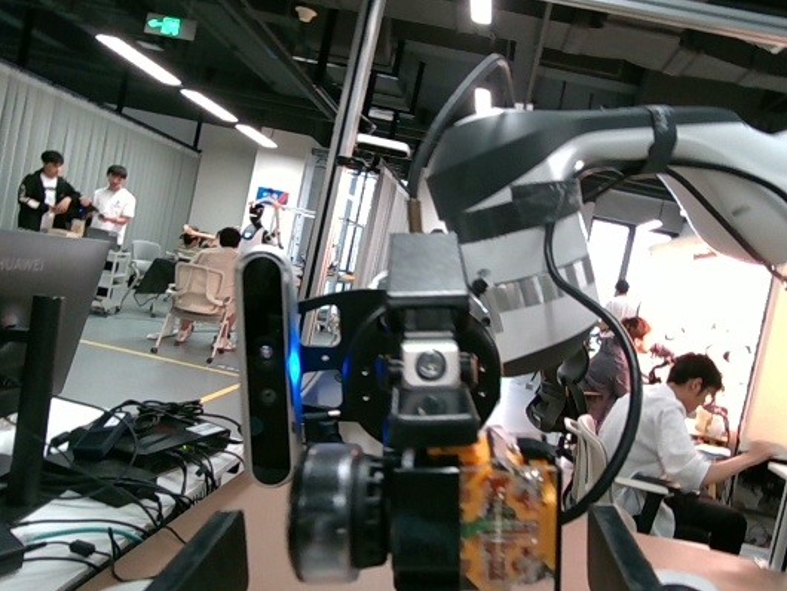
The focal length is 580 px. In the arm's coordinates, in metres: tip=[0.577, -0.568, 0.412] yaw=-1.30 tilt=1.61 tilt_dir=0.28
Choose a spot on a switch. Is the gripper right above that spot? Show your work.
Switch: pixel (461, 523)
Going straight down, the gripper lands: below the image
Error right in the image ≈ 0.013 m
Error up in the image ≈ 0.017 m
Image right, in the arm's axes = (cos(yaw), sin(yaw)) = (cos(-1.30), sin(-1.30)) = (0.267, -0.964)
Image up, in the arm's axes = (-sin(yaw), cos(yaw)) = (0.964, 0.267)
Move = error right * image right + error up * image up = 0.013 * (0.267, -0.964) + 0.017 * (0.964, 0.267) = (0.020, -0.008) m
New position = tip + move = (0.577, -0.568) + (0.020, -0.008) = (0.597, -0.576) m
Length of the move = sqrt(0.020^2 + (-0.008)^2) = 0.022 m
Lined up (within 0.02 m)? 0.022 >= 0.02, so no
